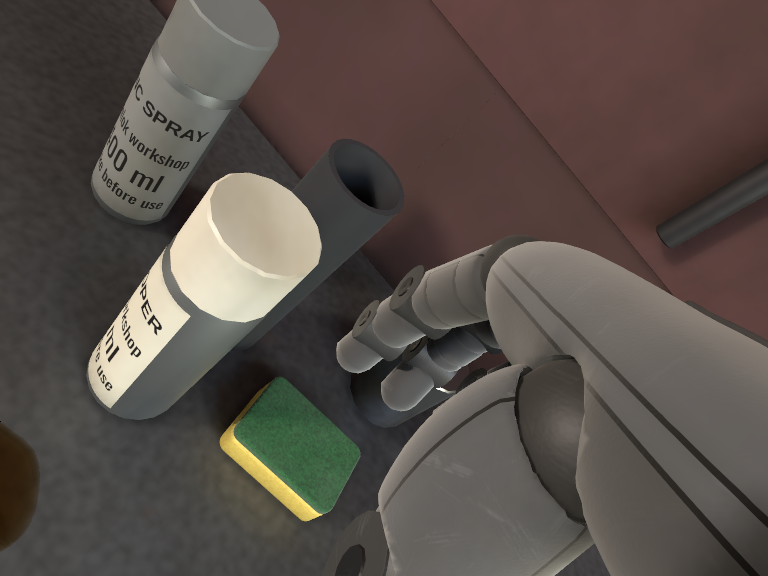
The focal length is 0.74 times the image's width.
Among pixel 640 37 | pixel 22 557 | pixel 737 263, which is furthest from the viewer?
pixel 737 263

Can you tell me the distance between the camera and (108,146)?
433 mm

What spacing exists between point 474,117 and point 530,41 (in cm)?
8.3

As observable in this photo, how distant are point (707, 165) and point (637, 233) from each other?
79 mm

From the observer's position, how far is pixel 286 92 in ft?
2.05

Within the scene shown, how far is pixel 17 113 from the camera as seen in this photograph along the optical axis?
0.46 m

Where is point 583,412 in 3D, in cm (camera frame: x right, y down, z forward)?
(2.8, 1.8, 8.0)

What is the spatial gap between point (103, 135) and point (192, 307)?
293 millimetres

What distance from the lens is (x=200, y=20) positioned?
340 millimetres

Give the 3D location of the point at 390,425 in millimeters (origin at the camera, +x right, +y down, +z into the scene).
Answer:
(6, 128, 531)

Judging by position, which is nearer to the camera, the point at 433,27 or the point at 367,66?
the point at 433,27

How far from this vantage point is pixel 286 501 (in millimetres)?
428

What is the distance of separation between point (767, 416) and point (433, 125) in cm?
53.1

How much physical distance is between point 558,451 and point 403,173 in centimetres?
54.1

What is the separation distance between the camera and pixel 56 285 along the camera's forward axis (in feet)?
1.34

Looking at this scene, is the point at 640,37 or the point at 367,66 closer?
the point at 640,37

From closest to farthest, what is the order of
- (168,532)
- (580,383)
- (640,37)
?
(580,383) → (168,532) → (640,37)

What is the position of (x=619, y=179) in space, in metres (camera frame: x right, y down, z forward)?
(0.206, -0.095, 0.500)

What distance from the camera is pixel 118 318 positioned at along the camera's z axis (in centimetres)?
35.1

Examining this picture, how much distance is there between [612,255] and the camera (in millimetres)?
535

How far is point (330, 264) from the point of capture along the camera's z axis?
15.31 inches

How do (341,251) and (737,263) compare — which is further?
(737,263)

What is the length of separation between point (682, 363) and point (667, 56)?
457 millimetres
